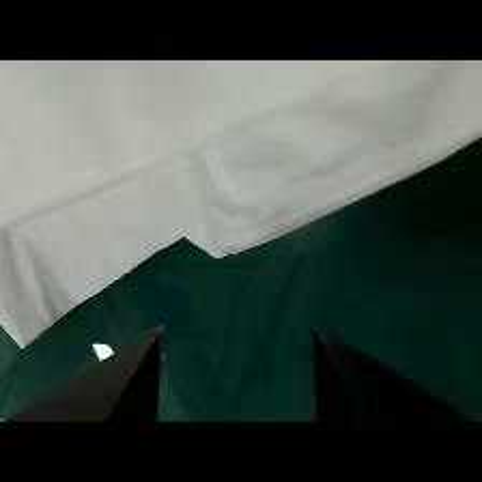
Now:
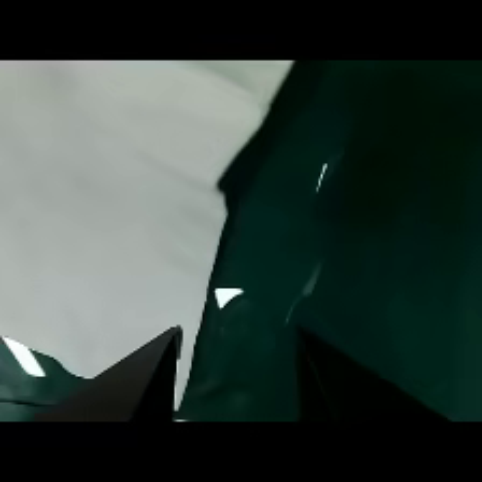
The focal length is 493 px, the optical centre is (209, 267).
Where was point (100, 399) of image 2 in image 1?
on the gripper
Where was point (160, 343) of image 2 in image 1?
on the gripper
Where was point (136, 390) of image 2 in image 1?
on the gripper
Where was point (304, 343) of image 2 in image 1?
on the gripper
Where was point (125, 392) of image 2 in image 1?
on the gripper
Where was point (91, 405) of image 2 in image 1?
on the gripper
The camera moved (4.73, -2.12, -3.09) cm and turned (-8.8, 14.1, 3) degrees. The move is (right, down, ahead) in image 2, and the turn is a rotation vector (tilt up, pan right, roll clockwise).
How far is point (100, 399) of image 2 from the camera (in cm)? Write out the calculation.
In image 1: it moves with the camera, so can't triangulate
Estimated depth ≈ 11.1 cm
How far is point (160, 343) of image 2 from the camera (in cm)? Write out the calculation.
In image 1: it moves with the camera, so can't triangulate
Estimated depth ≈ 15.0 cm
